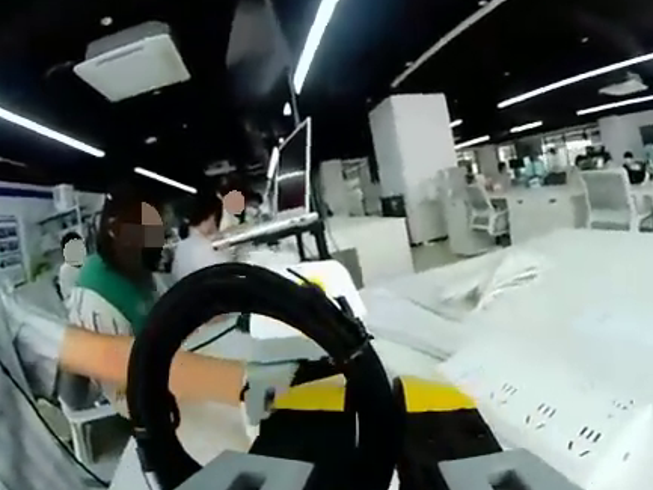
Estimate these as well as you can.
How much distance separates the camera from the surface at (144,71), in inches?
93.3 inches
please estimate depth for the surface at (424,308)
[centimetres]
53.5 centimetres
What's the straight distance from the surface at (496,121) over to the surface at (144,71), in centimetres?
514.7 centimetres
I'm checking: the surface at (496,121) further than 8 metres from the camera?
no
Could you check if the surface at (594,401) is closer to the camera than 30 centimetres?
yes
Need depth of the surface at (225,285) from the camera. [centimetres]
9.2 centimetres
